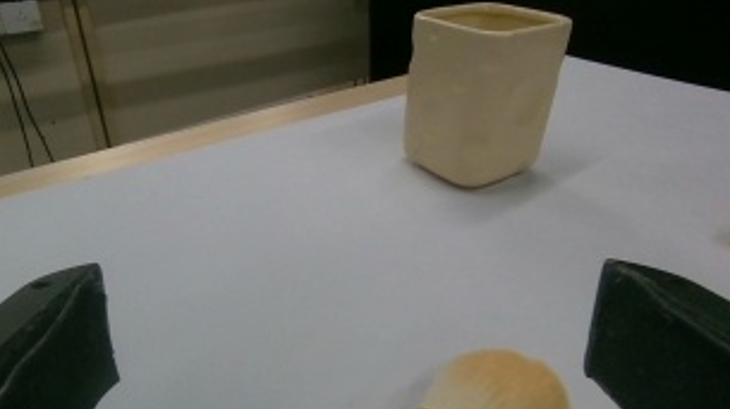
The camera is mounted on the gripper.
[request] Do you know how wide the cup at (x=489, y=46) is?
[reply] 99 mm
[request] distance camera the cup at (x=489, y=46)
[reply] 311 mm
